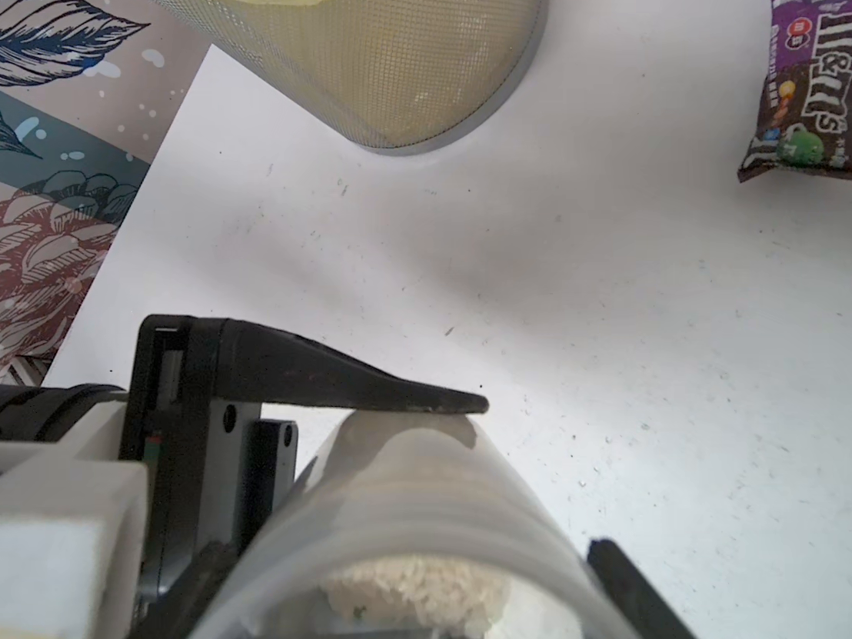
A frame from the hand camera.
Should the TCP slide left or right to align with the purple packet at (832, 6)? Pretty sure it's right.
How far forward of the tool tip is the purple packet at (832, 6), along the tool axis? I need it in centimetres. Something like 26.4 cm.
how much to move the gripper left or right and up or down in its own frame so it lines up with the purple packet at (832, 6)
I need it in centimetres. Move the gripper 23.7 cm right and 8.2 cm up.
